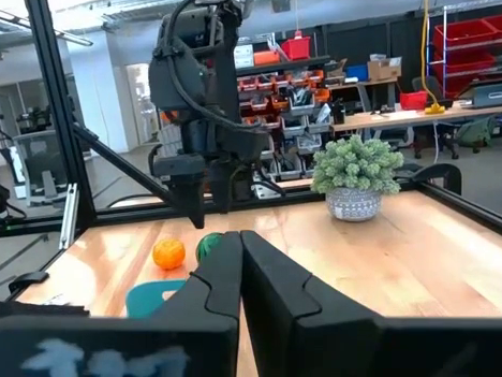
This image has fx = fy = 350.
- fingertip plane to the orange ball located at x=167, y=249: 36.8 cm
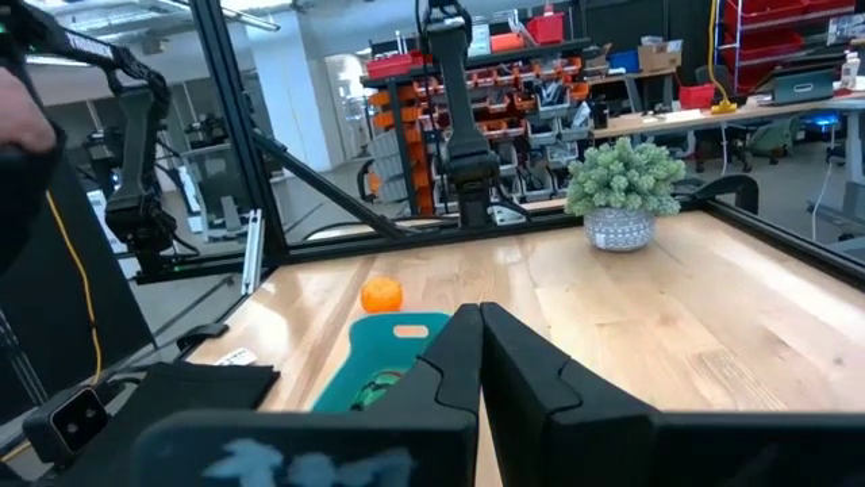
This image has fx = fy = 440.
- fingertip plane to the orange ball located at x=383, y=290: 37.3 cm
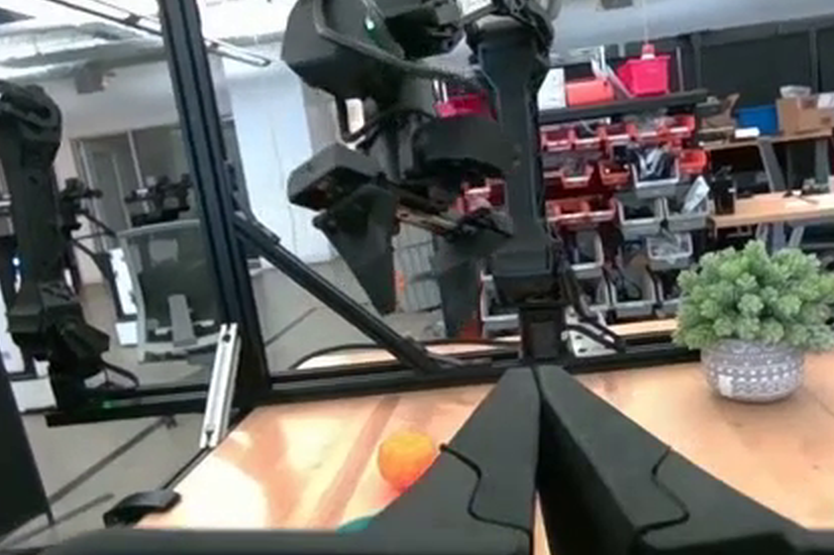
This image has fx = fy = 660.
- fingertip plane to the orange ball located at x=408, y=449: 35.8 cm
